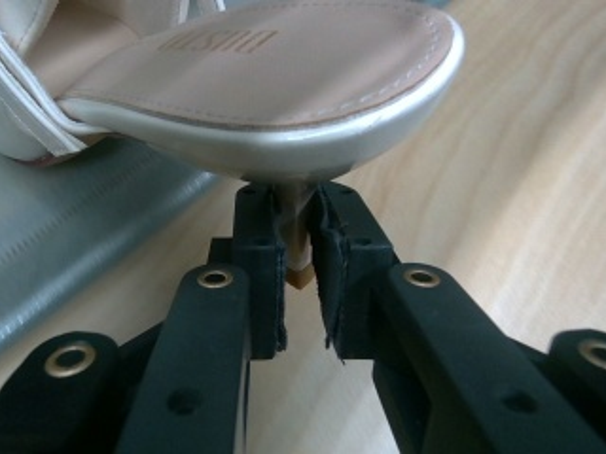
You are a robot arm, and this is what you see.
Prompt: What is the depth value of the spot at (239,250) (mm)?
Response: 82 mm.

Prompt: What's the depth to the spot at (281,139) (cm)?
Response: 7.6 cm.

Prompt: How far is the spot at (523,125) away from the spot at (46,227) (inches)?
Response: 8.2 in.

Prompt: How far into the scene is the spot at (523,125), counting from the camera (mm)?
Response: 200 mm.

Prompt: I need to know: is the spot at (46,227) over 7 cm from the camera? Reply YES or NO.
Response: YES.

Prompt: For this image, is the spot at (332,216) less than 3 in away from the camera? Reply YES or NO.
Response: NO.

